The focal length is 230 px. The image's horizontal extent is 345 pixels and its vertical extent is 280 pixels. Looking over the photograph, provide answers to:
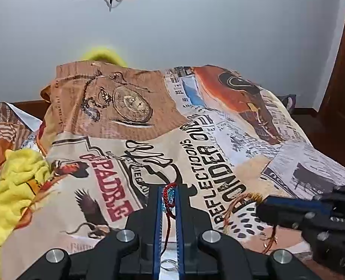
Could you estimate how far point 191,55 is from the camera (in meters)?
1.519

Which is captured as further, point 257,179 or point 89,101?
point 89,101

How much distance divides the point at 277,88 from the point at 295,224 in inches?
78.96

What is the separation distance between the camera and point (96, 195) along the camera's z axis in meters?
0.330

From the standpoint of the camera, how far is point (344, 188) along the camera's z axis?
0.155m

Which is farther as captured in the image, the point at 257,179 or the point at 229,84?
the point at 229,84

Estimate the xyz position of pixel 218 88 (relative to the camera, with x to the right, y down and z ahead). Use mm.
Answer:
(169, -191, 823)

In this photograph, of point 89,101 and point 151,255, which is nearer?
point 151,255

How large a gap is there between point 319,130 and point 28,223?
236.3cm

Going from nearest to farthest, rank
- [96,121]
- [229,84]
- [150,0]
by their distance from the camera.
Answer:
[96,121]
[229,84]
[150,0]

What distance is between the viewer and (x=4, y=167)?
466mm

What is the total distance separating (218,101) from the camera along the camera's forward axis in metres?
0.788

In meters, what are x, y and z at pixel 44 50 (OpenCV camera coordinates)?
(-0.823, -0.570, 1.219)

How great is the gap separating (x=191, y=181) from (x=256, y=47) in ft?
5.147

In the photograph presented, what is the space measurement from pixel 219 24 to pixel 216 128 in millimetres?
1199

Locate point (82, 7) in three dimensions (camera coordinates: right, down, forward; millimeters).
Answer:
(-548, -804, 1139)

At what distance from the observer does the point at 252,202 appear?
312mm

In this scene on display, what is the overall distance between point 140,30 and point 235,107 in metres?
0.920

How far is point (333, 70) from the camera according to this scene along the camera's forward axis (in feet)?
5.852

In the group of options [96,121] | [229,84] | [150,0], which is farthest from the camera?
[150,0]

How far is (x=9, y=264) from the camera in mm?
235

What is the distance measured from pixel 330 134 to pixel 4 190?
8.140ft

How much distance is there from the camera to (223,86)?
0.824 metres
